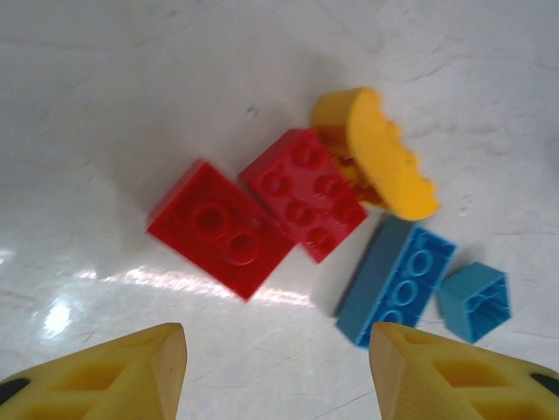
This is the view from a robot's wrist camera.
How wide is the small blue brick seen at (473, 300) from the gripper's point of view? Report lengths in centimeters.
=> 4.2
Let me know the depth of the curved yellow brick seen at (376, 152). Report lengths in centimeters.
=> 12.9
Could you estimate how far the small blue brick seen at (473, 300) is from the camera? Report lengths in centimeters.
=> 19.7
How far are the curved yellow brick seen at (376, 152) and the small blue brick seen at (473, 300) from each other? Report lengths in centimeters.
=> 12.6
